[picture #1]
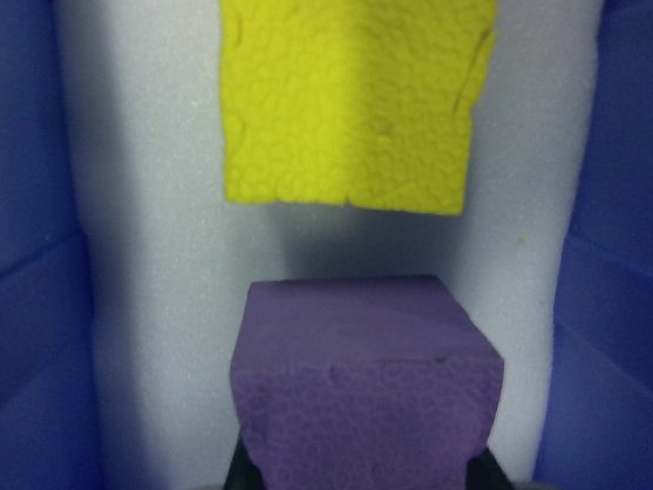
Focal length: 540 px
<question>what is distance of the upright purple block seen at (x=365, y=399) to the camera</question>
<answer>~121 millimetres.</answer>
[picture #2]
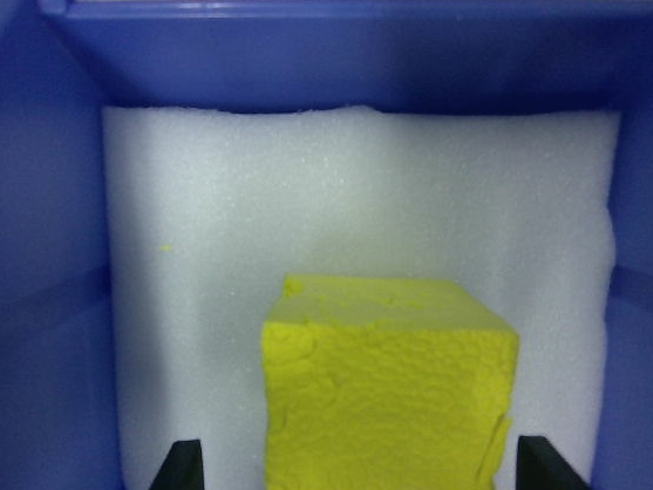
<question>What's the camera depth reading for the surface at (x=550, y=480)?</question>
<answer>~120 millimetres.</answer>
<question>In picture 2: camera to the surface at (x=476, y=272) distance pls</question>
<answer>~194 millimetres.</answer>
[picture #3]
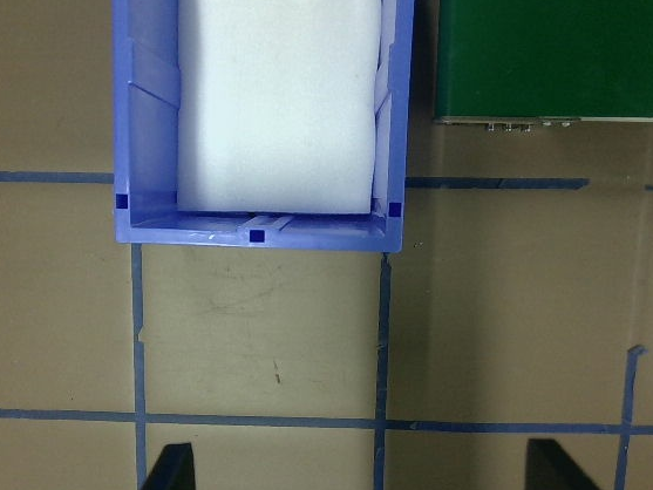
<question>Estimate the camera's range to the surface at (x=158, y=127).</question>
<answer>~483 millimetres.</answer>
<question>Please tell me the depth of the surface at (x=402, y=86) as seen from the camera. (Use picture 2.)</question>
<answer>~179 millimetres.</answer>
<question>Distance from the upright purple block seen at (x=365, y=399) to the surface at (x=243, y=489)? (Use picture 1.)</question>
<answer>~33 millimetres.</answer>
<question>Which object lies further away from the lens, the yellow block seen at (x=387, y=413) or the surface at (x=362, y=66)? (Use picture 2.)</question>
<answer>The surface at (x=362, y=66).</answer>
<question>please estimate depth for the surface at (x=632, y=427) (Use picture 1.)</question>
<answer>~168 millimetres.</answer>
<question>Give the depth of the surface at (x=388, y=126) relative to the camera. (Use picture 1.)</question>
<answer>~129 millimetres.</answer>
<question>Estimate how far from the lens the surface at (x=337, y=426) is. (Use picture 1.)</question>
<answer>~123 millimetres.</answer>
